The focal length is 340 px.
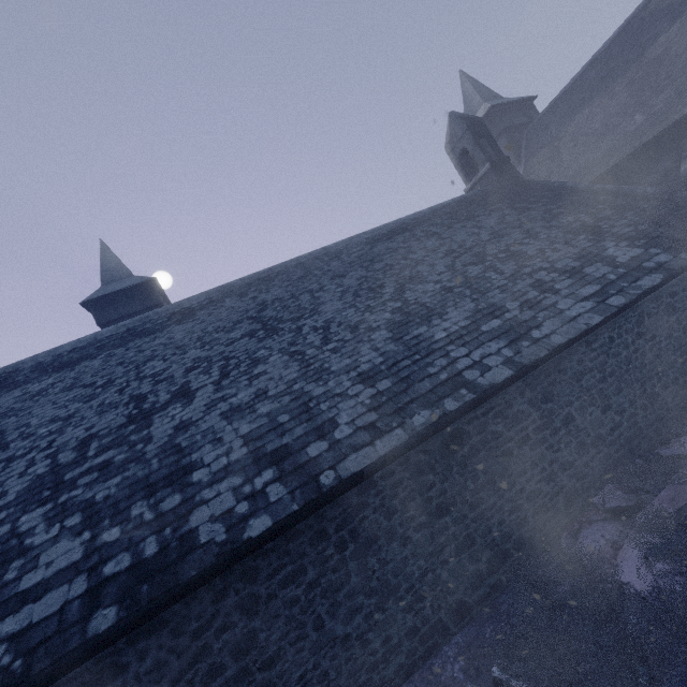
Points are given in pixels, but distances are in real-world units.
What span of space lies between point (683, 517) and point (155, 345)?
1156cm

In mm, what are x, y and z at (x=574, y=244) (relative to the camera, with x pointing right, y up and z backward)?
(6792, 2915, -10086)

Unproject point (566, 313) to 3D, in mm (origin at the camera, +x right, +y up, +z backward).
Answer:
(4894, 649, -7547)

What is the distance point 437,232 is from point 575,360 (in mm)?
7236

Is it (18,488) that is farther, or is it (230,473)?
(18,488)

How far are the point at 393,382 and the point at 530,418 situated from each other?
8.64ft

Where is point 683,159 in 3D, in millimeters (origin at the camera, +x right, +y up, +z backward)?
(13700, 7424, -13852)

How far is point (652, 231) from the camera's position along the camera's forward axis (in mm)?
9945

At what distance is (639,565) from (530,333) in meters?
4.12

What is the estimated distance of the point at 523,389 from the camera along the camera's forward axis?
21.5ft

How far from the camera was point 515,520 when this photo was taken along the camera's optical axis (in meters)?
5.92

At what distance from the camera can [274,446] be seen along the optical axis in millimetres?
5953

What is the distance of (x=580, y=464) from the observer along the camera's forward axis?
6.50 metres

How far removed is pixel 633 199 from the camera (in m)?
12.1

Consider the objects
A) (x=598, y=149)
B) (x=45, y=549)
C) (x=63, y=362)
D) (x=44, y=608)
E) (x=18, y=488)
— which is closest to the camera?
(x=44, y=608)

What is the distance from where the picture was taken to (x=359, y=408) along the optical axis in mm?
6328

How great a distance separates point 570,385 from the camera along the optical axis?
685 cm

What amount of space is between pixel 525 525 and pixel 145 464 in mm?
6744

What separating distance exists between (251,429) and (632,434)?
759 centimetres

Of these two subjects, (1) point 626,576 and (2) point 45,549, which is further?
(2) point 45,549

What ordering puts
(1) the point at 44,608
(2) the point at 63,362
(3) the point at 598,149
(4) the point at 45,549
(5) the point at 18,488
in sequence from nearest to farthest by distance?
1. (1) the point at 44,608
2. (4) the point at 45,549
3. (5) the point at 18,488
4. (2) the point at 63,362
5. (3) the point at 598,149

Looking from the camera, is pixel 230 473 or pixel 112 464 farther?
pixel 112 464

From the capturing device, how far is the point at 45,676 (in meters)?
3.88
